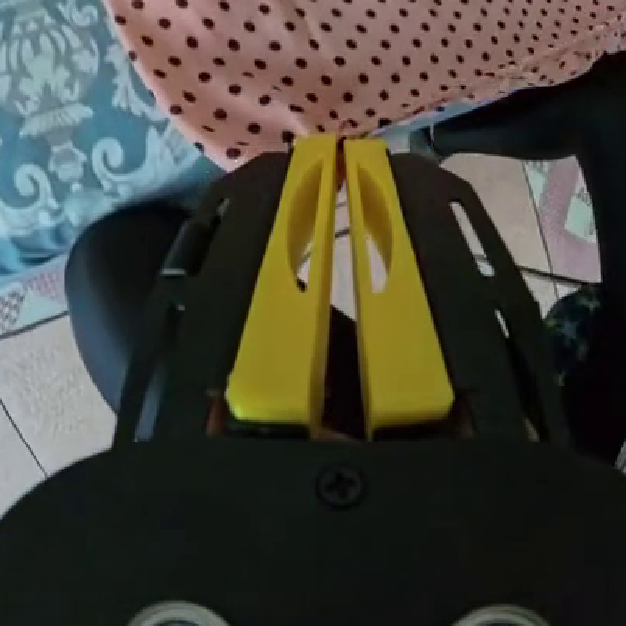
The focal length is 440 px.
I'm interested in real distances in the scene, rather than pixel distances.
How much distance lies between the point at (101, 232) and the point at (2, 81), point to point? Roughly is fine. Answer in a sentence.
It comes to 14 cm.
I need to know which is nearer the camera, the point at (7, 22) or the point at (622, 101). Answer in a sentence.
The point at (7, 22) is nearer the lens.
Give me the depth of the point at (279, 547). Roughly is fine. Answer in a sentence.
That's 5 cm.
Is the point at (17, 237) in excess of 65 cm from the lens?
nope
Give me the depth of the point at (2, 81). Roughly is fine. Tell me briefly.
24 cm from the camera.
